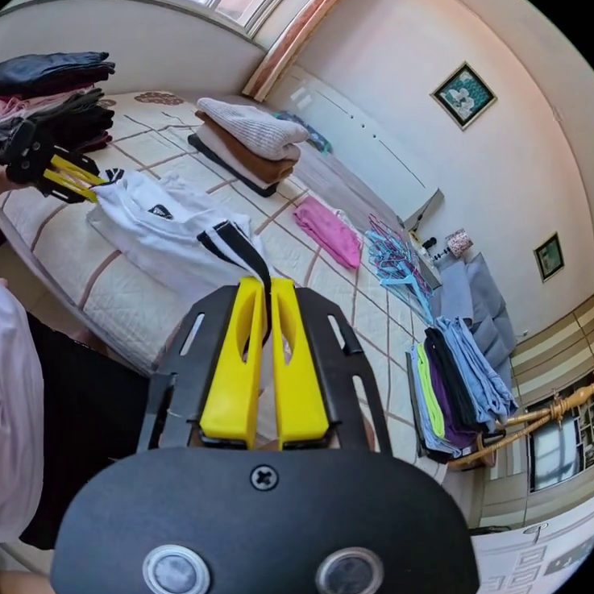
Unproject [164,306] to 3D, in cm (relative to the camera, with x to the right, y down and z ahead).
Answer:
(-24.6, 1.6, 37.2)

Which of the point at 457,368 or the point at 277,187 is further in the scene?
the point at 277,187

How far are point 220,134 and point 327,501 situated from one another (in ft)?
2.983

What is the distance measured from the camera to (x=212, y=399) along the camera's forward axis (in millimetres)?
63

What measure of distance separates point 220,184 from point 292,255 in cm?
34.3

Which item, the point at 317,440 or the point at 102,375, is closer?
the point at 317,440

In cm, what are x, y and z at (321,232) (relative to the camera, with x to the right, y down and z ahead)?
(9.3, -24.0, 83.0)

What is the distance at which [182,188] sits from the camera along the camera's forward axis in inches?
21.97

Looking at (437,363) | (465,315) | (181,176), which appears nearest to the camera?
(181,176)

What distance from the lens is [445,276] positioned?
2.367m

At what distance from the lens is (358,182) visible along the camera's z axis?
198.1 cm

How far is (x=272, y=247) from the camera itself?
655 mm

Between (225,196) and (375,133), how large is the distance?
6.977 ft

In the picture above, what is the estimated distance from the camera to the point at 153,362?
371 mm

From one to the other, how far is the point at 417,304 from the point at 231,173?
114.4cm

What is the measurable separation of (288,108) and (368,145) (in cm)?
91.1

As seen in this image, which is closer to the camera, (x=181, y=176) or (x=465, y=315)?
(x=181, y=176)

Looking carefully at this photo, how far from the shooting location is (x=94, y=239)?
33.4cm

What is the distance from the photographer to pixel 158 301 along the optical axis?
0.370 m

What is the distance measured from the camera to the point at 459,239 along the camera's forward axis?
2187 mm

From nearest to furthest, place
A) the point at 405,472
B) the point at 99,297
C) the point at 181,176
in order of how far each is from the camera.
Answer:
1. the point at 405,472
2. the point at 99,297
3. the point at 181,176

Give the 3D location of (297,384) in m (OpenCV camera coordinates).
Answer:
(0.000, 0.028, 0.071)

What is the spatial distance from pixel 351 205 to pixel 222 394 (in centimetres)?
155.6
